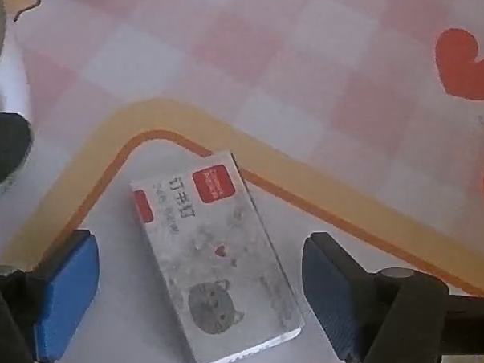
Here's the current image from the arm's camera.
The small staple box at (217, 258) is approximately 3.0 cm in width.
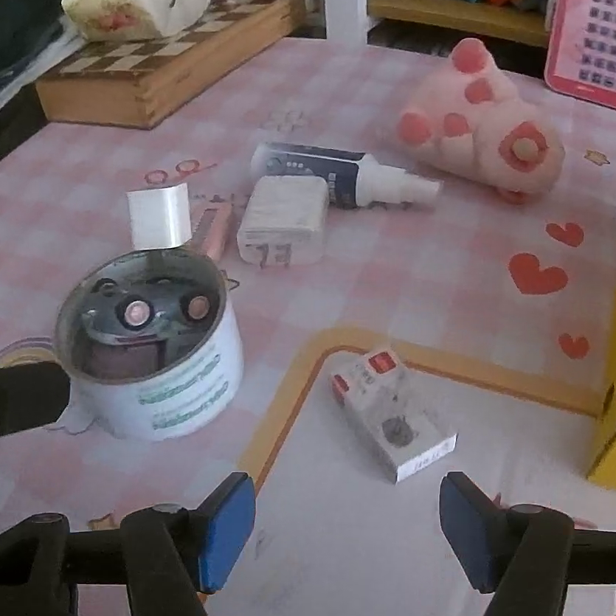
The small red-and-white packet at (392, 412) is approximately 3.0 cm in width.
